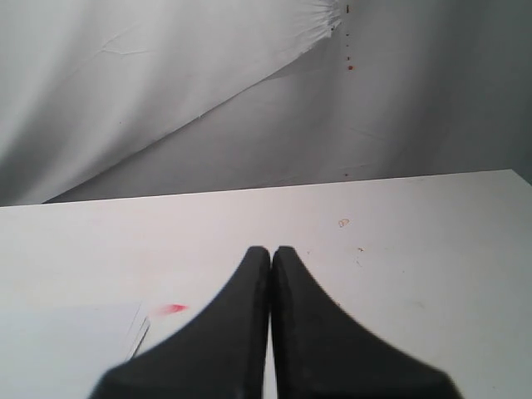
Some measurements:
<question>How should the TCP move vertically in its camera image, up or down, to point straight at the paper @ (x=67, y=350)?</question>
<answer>down</answer>
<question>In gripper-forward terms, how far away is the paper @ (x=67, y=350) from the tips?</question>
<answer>0.217 m</answer>
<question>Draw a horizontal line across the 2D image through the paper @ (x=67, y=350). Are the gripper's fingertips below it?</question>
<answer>no</answer>
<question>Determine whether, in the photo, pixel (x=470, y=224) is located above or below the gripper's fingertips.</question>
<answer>above</answer>
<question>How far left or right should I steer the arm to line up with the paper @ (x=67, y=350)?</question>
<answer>0.188 m left</answer>
